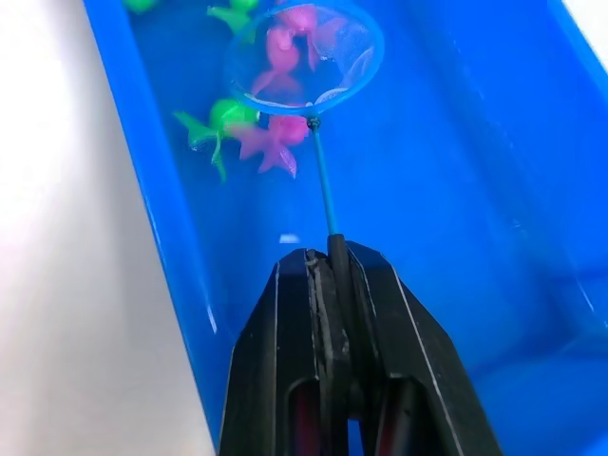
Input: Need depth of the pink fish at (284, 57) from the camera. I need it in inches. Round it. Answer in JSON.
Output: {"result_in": 7}
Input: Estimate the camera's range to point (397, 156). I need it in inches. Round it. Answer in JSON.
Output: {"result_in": 7}
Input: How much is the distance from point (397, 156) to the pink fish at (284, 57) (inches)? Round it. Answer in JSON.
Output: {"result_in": 3}
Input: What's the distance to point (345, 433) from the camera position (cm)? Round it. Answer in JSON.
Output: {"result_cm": 6}
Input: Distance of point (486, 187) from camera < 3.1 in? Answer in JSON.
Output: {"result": false}
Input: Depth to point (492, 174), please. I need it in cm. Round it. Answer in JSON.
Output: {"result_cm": 19}
